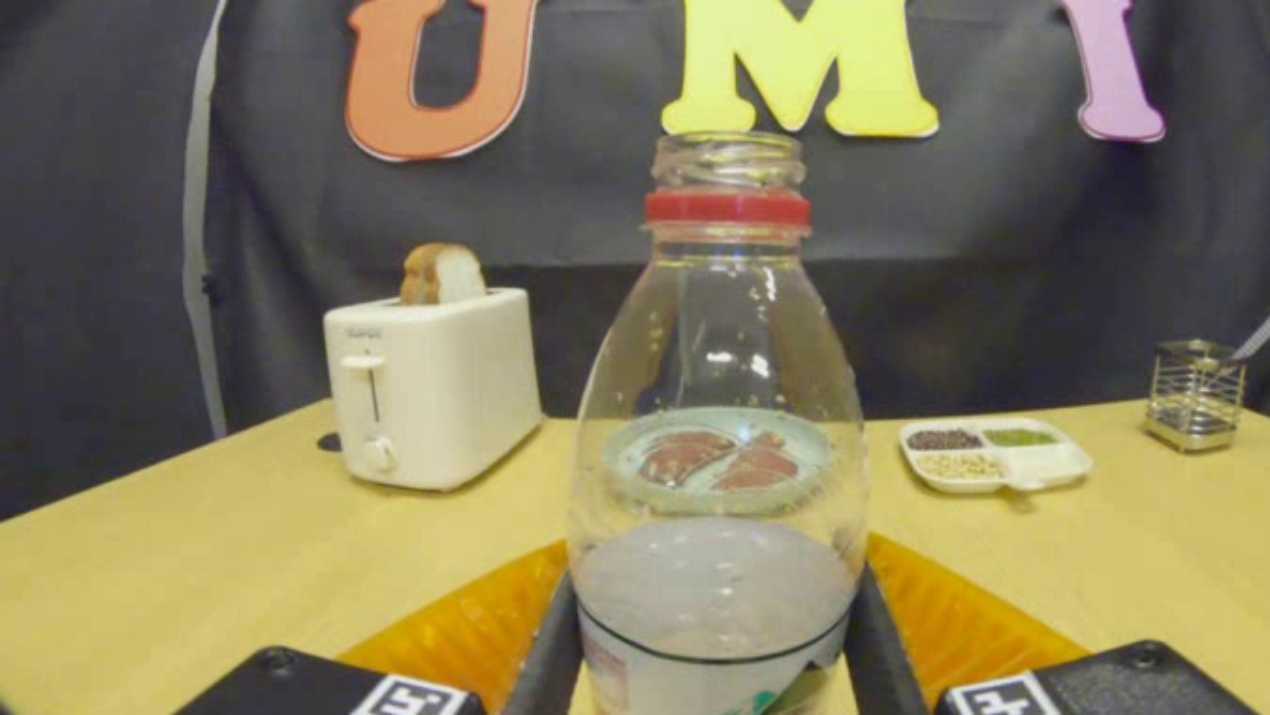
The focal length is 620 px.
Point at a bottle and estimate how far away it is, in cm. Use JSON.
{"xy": [721, 458], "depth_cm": 9.4}
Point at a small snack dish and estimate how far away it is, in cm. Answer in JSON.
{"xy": [971, 452], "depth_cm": 46.3}
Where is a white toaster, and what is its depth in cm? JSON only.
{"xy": [437, 396], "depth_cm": 41.6}
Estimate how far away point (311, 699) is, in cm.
5.5
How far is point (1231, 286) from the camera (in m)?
0.69
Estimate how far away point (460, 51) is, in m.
0.69
